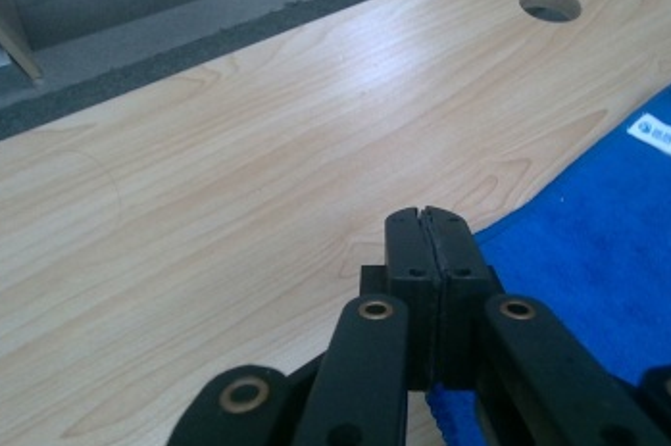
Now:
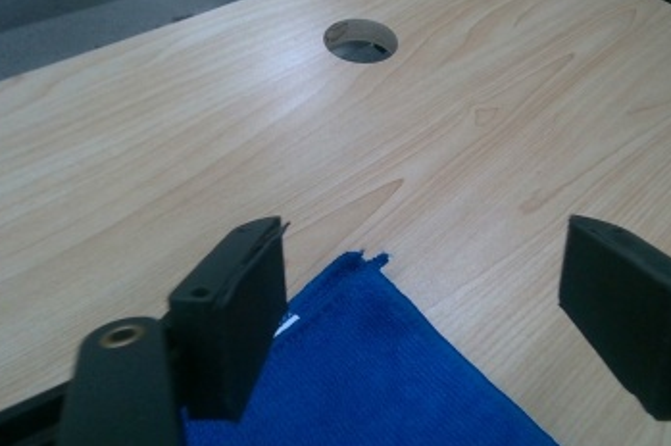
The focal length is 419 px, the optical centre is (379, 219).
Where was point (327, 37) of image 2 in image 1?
[520, 1]
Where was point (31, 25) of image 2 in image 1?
[167, 11]
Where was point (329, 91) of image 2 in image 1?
[534, 42]
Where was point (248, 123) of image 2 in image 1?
[477, 64]
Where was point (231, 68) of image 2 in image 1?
[453, 23]
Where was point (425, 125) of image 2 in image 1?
[618, 71]
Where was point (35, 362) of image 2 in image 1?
[375, 208]
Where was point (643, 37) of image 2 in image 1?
out of view
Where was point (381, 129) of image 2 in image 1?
[582, 72]
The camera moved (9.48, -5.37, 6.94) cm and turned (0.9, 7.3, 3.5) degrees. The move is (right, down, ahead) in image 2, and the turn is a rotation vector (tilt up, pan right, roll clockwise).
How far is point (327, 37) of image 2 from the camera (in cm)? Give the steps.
In image 1: (520, 1)
Lens distortion: small
Without the rotation = (520, 1) rotated by (-0.9, -7.3, -3.5) degrees = (449, 10)
Disparity in x = 449 - 327 = 122 px
Pixels from centre = 449 - 379 = 70 px
Depth = (focal length × move right - pixels from centre × move ahead) / disparity = (419 × 9.48 - 70 × 6.94) / 122 = (3972.12 - 485.8) / 122 = 3486.32 / 122 = 28.6 cm
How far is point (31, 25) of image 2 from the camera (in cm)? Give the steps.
In image 1: (167, 11)
Lens distortion: small
Without the rotation = (167, 11) rotated by (-0.9, -7.3, -3.5) degrees = (83, 19)
Disparity in x = 83 - 31 = 52 px
Pixels from centre = 83 - 379 = -296 px
Depth = (focal length × move right - pixels from centre × move ahead) / disparity = (419 × 9.48 - (-296) × 6.94) / 52 = (3972.12 - (-2054.24)) / 52 = 6026.36 / 52 = 115.9 cm
